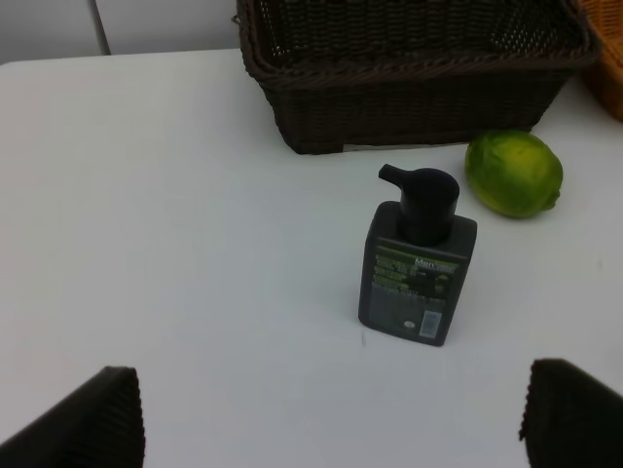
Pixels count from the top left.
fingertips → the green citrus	37.8 cm
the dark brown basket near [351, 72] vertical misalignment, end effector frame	Up by 1.4 cm
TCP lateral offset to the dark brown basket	Right by 2.6 cm
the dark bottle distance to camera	34.6 cm
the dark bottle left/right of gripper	Right
